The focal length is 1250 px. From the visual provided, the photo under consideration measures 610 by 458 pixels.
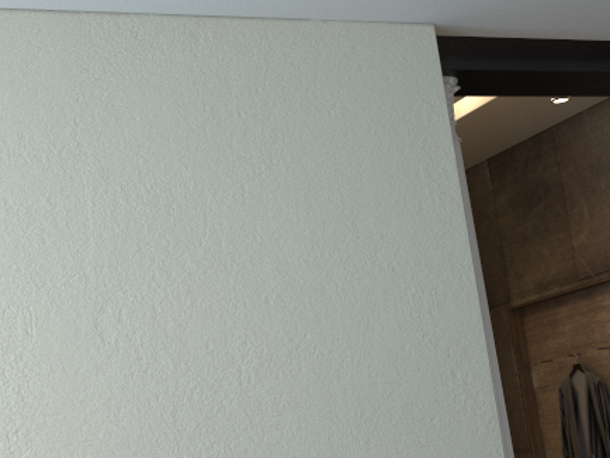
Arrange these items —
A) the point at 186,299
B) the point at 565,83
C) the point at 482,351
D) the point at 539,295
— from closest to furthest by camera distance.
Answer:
the point at 186,299 → the point at 482,351 → the point at 565,83 → the point at 539,295

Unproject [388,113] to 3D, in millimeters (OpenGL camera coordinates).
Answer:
(352, 482, -5271)

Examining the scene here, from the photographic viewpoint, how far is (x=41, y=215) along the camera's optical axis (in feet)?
15.0

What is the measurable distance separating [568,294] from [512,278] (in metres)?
0.48

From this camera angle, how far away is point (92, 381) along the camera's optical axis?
450cm

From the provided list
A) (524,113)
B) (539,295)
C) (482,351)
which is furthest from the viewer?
(539,295)

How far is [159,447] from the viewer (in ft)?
14.9

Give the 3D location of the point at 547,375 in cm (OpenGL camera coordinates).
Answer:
(158, -95, -798)

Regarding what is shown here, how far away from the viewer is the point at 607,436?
7.30 meters

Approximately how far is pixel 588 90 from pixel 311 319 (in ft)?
7.95

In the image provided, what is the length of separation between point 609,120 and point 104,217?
356cm

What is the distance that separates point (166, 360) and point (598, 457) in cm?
371

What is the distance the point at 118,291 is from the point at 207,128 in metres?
0.74

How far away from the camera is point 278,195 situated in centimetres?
497

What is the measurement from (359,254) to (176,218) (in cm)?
77

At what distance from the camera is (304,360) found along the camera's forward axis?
15.9ft

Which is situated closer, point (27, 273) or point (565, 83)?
point (27, 273)

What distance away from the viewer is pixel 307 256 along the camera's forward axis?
4.96 metres

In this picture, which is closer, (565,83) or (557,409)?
(565,83)

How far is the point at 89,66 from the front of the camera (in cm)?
477

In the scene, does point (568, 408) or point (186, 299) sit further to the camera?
point (568, 408)

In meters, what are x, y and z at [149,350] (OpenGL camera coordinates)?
(-0.57, -0.45, -4.62)

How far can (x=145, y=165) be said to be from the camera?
4774 mm
